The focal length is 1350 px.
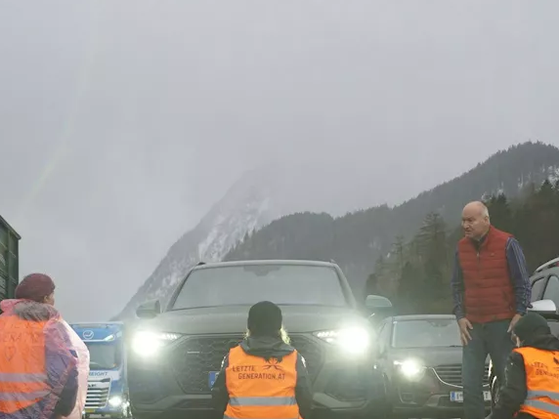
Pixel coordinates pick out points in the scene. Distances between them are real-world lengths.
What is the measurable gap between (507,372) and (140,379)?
323cm

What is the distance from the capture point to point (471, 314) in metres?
11.7

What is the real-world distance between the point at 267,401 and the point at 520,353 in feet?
5.96

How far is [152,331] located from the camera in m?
11.4

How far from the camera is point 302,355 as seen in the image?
1122cm

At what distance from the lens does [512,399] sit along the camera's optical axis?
375 inches

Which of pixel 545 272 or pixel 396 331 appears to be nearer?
pixel 545 272

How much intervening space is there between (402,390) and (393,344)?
5.59ft

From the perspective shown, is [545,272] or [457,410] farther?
[457,410]

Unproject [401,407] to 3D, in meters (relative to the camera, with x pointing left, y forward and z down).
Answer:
(-1.60, 17.72, 2.60)

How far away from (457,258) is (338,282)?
1.45 meters

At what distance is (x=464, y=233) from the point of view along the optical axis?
38.7 ft

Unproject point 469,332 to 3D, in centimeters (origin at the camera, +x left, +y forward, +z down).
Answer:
(-162, 1157, 105)

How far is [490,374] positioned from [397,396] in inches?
157

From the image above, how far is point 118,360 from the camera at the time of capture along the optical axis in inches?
1390

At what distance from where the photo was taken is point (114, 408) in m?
34.4

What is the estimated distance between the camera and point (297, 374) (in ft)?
31.9

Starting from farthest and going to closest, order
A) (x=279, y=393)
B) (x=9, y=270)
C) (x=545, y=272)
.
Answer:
(x=9, y=270)
(x=545, y=272)
(x=279, y=393)

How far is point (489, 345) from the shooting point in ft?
37.9

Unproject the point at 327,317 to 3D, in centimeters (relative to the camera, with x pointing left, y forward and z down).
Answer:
(-41, 1147, 92)

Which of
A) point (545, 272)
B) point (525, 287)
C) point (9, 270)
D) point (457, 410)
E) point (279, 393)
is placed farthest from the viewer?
point (9, 270)

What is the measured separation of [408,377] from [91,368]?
17283mm
